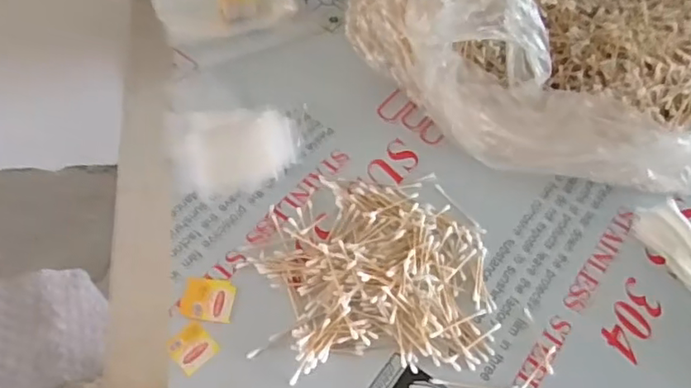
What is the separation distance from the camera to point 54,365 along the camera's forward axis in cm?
98.2

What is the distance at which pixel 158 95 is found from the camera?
747 millimetres

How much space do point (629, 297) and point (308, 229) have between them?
0.359 metres

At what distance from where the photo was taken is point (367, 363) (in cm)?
58.2

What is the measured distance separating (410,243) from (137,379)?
0.305 metres

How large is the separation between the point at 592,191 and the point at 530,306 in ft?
0.607

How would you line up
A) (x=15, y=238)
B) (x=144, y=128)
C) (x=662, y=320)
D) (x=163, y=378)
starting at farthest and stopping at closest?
(x=15, y=238) → (x=144, y=128) → (x=662, y=320) → (x=163, y=378)

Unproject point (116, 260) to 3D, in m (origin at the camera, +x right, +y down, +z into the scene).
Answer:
(-0.240, 0.070, 0.625)

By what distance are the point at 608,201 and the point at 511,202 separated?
0.121m

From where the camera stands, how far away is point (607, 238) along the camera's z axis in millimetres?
693

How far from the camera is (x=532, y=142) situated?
0.618 metres

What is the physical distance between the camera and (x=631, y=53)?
699 millimetres

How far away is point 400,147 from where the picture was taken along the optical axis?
74.0 centimetres

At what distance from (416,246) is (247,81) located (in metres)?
0.317

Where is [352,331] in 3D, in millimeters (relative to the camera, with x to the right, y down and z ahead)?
(7, 134, 582)

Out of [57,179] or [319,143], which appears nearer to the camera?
[319,143]

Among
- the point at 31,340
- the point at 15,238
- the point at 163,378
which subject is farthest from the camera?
the point at 15,238

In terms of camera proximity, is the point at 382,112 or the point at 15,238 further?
the point at 15,238

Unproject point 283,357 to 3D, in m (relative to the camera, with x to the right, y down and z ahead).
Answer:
(-0.060, 0.159, 0.578)

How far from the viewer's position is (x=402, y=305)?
1.989 feet

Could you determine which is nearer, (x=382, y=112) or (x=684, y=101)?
(x=684, y=101)

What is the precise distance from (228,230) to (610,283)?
426mm

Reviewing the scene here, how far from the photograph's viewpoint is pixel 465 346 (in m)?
0.600
